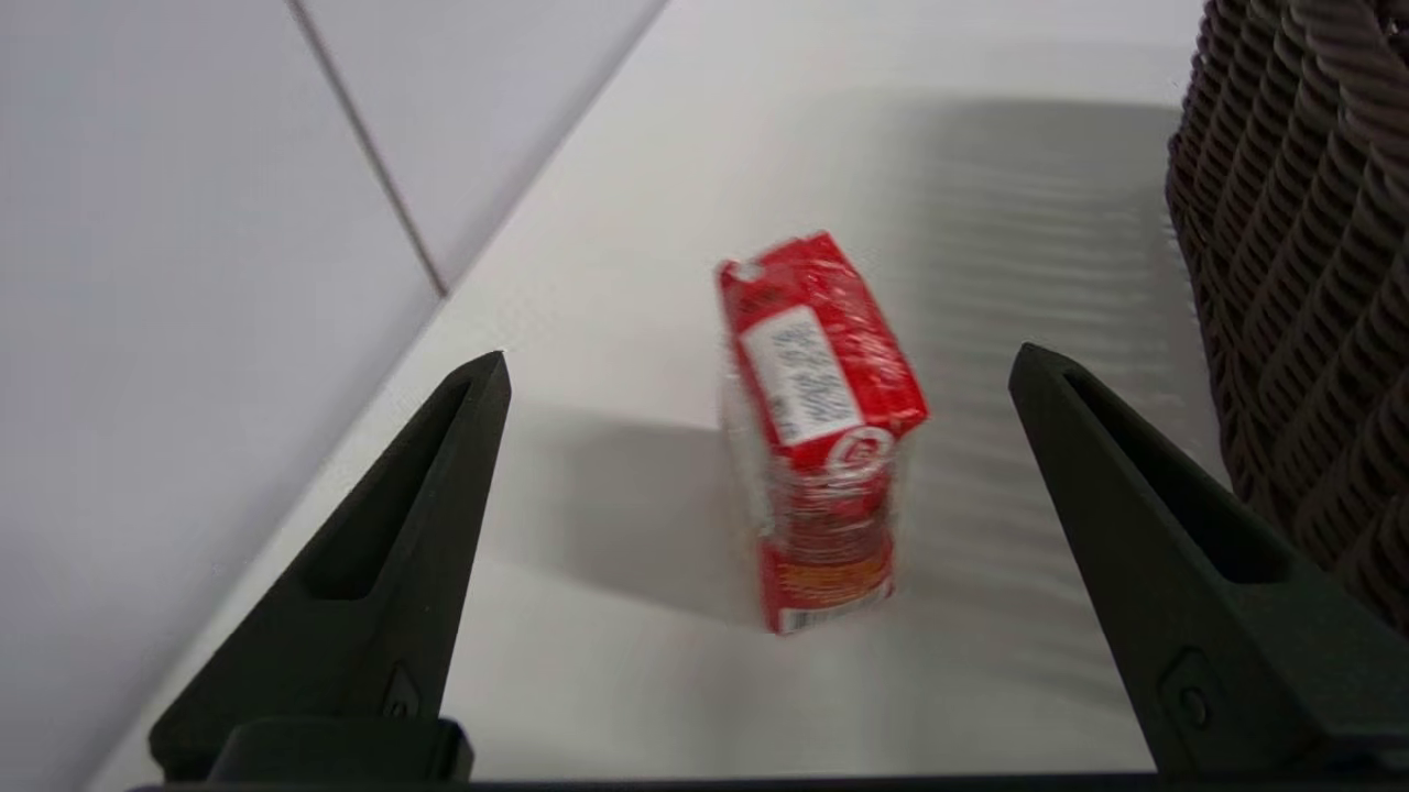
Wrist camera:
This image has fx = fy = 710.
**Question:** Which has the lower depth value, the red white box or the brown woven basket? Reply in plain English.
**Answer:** The red white box is closer.

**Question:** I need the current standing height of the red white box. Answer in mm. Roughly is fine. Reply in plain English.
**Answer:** It's 95 mm tall.

